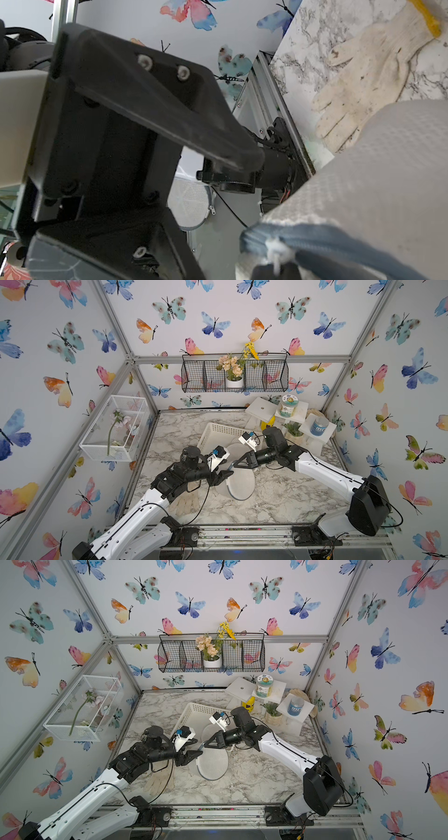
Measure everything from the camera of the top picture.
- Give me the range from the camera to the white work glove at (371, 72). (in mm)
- 337mm
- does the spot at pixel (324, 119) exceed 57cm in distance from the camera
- nope
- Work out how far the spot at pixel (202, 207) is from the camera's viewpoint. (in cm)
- 79.2cm
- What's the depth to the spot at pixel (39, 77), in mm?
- 138mm
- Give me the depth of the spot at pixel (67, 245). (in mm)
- 135mm
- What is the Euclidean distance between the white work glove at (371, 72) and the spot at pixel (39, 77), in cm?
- 33.6cm
